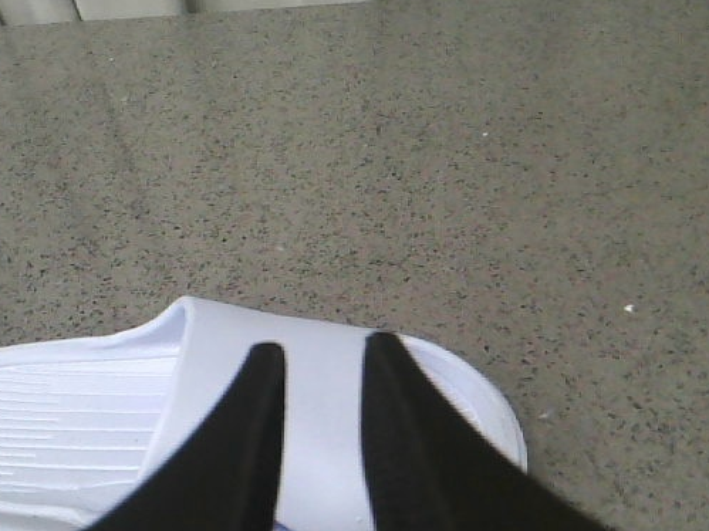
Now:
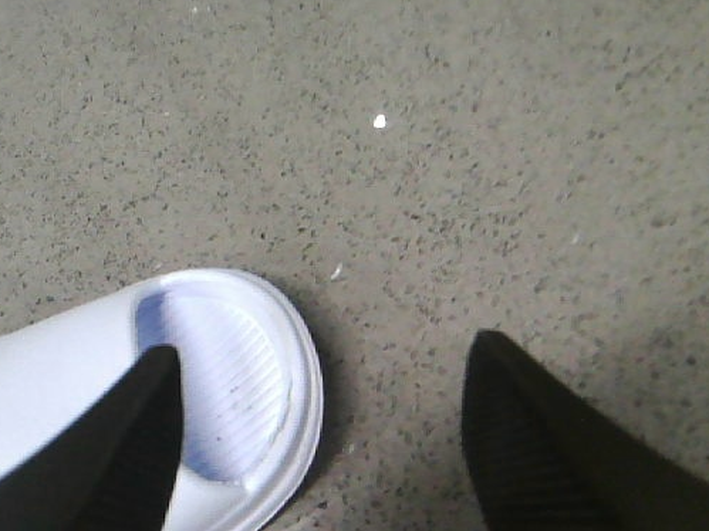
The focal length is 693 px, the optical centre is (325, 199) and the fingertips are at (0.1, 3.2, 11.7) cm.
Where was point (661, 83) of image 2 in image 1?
out of view
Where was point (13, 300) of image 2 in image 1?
[252, 286]
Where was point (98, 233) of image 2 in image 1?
[341, 271]
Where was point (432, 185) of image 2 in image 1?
[662, 387]
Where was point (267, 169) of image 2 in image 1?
[510, 295]
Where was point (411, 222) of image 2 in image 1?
[632, 408]
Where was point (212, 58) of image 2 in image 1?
[488, 180]
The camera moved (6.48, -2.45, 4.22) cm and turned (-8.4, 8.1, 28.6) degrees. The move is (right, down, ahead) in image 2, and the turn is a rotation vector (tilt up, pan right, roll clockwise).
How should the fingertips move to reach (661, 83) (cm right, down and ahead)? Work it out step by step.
Match in image 1: out of view, so can't triangulate
Estimated depth ≈ 25.1 cm
Right of the camera ≈ 12.0 cm
Down from the camera ≈ -4.2 cm
Offset = (right, down, depth) - fingertips = (12.0, -4.2, 25.1) - (0.1, 3.2, 11.7) = (11.9, -7.4, 13.4) cm
Between the fingers? no
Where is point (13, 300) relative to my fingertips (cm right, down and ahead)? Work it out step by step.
Match in image 1: (252, 286)
Lens distortion: small
Without the rotation = (252, 286) rotated by (8.4, -8.1, -28.6) degrees = (183, 237)
Disparity in x = 183 - 13 = 170 px
Pixels from centre = 183 - 325 = -142 px
Depth = (focal length · move right - pixels from centre · move ahead) / disparity = (693 · 6.48 - (-142) · 4.22) / 170 = (4490.64 - (-599.24)) / 170 = 5089.88 / 170 = 29.9 cm
Right of the camera ≈ -13.3 cm
Down from the camera ≈ 4.3 cm
Offset = (right, down, depth) - fingertips = (-13.3, 4.3, 29.9) - (0.1, 3.2, 11.7) = (-13.4, 1.1, 18.2) cm
Between the fingers? no
